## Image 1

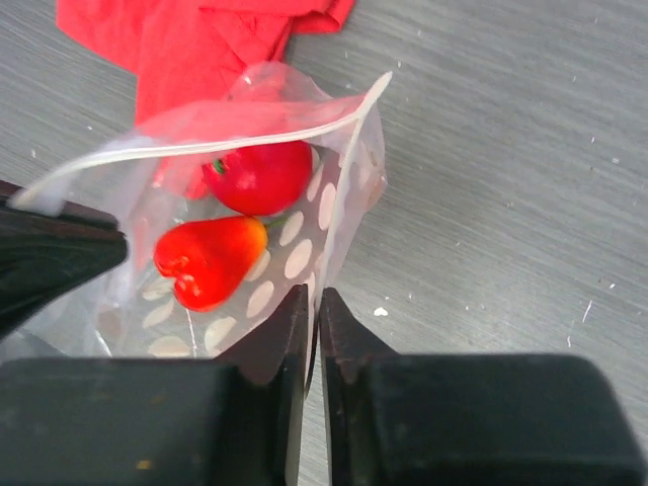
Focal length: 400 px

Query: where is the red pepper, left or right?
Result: left
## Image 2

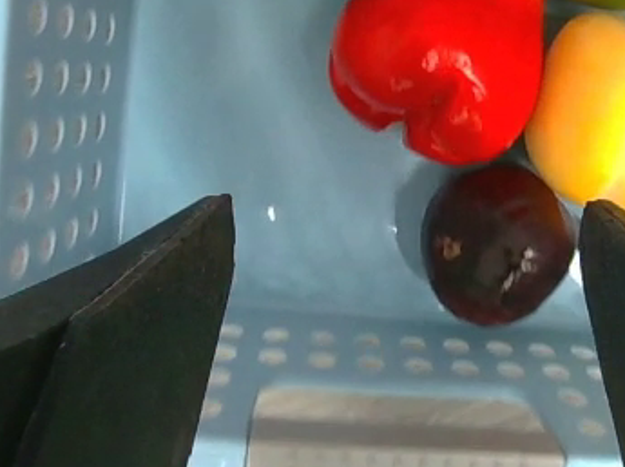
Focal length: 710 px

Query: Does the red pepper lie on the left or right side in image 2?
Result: right
